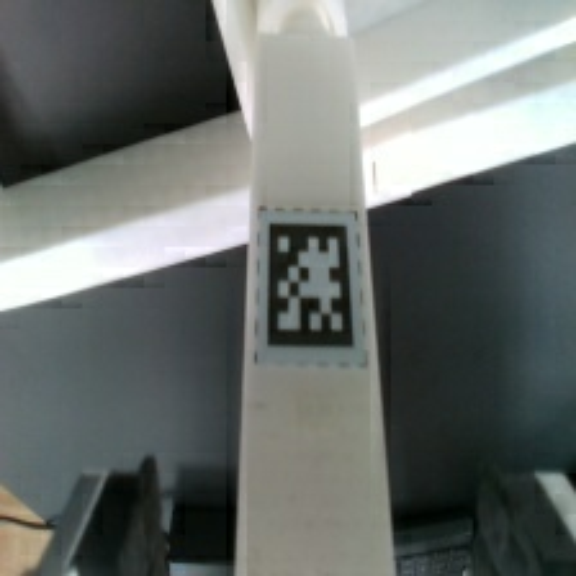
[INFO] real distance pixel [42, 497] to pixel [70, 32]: 33.2 cm
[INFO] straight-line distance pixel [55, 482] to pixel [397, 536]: 36.1 cm
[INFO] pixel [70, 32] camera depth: 17.5 cm
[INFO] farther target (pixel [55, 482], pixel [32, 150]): pixel [55, 482]
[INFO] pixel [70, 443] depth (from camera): 35.4 cm
